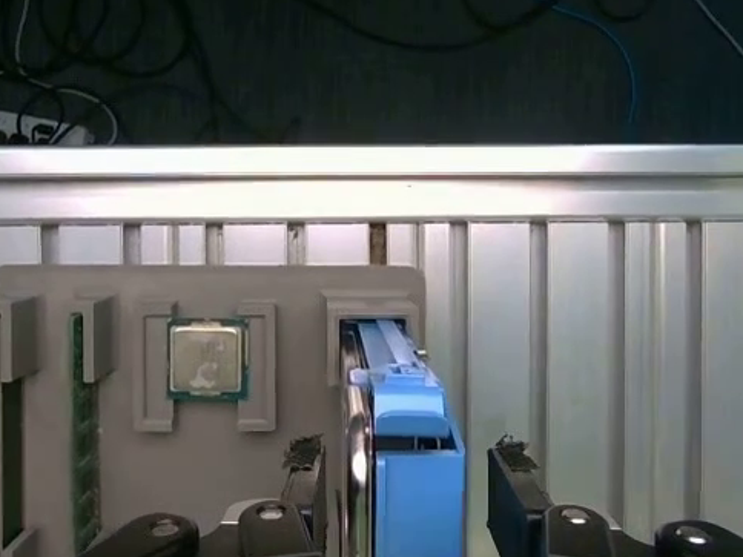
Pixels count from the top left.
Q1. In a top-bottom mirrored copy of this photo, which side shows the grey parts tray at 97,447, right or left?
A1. Left.

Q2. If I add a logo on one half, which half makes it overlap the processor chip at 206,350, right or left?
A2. Left.

